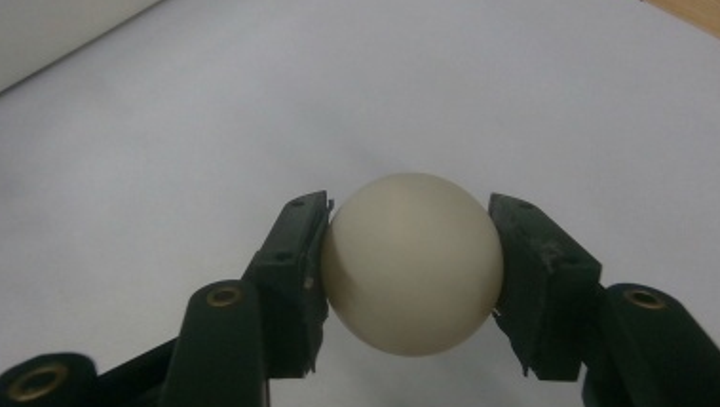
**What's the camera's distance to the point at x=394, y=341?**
around 83mm

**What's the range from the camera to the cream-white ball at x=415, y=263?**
around 77mm

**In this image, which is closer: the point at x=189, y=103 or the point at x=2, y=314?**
the point at x=2, y=314

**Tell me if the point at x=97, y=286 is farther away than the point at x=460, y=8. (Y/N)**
N

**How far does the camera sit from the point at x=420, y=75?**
around 236mm

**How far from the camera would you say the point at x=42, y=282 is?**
around 183mm

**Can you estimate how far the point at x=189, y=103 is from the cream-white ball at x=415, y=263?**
around 195mm

